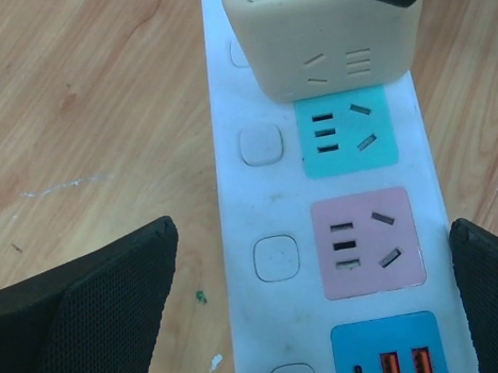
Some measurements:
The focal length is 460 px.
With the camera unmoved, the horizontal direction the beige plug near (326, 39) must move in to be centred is left.
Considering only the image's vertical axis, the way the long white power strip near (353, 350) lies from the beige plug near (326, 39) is down.
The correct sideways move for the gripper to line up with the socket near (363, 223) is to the right.
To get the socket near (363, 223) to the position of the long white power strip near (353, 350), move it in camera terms 4 mm left, 38 mm down and 12 mm back.
